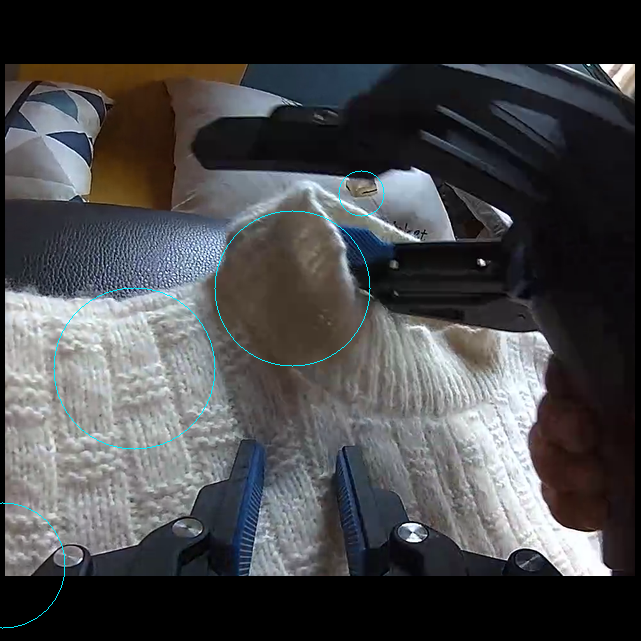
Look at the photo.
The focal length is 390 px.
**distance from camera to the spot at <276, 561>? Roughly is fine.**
10 cm

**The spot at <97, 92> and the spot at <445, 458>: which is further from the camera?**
The spot at <97, 92>

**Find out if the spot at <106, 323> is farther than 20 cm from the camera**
No

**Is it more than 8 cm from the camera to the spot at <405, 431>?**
Yes

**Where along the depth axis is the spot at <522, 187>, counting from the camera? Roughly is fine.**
9 cm

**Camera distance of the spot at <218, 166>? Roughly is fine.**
11 cm

